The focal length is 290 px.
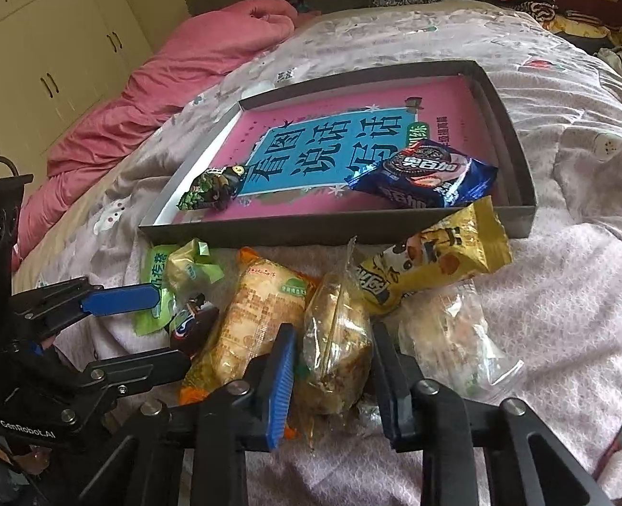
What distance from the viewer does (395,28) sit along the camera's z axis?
557mm

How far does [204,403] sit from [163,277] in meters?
0.162

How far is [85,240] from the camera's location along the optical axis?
33.9 centimetres

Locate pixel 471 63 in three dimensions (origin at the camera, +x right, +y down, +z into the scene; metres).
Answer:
(0.160, -0.197, 0.221)

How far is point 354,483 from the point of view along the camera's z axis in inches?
3.82

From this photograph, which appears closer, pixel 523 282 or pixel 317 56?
pixel 523 282

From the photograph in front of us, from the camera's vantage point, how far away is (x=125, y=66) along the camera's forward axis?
6.090ft

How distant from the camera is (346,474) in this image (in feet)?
0.333

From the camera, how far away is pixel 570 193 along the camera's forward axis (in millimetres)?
146

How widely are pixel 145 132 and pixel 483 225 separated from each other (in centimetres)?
80.8

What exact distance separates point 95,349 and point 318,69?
0.523 meters

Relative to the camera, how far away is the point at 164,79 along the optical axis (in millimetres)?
622

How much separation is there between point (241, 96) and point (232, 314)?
16.99 inches

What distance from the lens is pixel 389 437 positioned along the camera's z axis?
67 mm

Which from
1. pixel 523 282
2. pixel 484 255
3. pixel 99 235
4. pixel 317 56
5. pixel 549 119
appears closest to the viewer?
pixel 484 255

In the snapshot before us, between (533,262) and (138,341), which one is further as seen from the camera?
(138,341)

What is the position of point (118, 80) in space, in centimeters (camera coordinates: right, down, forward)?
(-173.5, -150.3, 183.1)
